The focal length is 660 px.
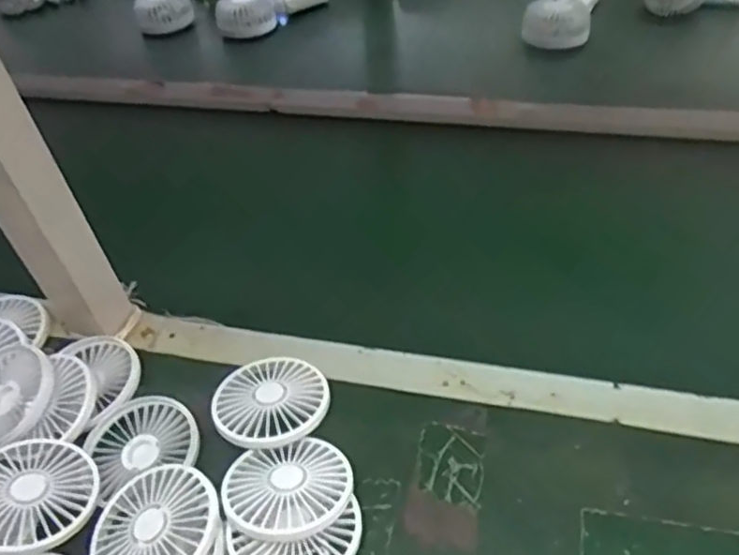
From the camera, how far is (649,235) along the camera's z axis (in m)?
0.815

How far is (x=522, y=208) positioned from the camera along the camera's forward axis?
82.3cm

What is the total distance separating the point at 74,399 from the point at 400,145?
50.7cm

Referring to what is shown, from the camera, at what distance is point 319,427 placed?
1.615 feet

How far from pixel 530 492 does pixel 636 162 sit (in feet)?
1.616

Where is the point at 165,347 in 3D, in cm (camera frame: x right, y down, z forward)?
(-18.0, 6.2, 58.9)

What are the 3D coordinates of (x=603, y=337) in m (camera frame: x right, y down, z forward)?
(0.309, 0.080, 0.855)

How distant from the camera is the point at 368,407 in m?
0.514

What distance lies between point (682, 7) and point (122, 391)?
0.870 meters

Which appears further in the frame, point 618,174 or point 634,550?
point 618,174

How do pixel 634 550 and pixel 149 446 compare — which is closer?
pixel 634 550

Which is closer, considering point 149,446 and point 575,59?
point 149,446

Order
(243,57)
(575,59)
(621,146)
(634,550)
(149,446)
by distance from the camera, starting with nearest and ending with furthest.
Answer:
(634,550) → (149,446) → (621,146) → (575,59) → (243,57)

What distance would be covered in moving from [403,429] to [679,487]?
196 mm

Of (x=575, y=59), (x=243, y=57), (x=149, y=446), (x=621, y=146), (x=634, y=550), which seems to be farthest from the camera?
(x=243, y=57)

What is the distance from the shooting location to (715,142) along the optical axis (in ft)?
2.439

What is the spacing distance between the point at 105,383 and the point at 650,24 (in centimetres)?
86.1

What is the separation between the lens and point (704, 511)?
42.4cm

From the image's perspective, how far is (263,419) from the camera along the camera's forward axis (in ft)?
1.598

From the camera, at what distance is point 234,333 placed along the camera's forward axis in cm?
59.3

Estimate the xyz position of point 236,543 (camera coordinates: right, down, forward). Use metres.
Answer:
(-0.087, 0.174, 0.431)

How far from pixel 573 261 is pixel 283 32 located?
1.873 feet

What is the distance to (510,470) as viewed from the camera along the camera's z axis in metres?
0.460
